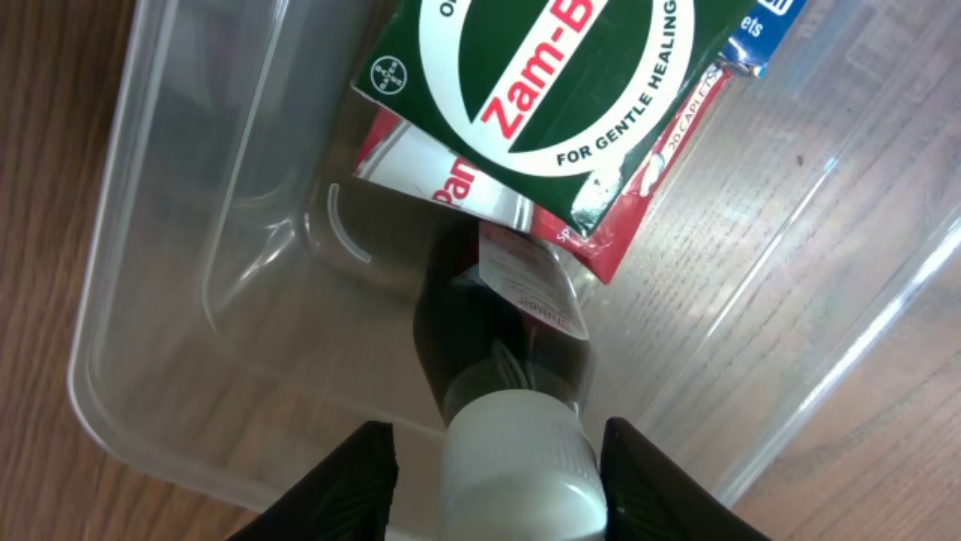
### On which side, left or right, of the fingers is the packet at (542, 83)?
Right.

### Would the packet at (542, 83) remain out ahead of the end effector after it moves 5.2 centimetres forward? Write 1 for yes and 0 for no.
0

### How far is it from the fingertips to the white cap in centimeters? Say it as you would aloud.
Two centimetres.

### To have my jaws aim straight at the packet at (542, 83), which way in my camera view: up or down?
Up.

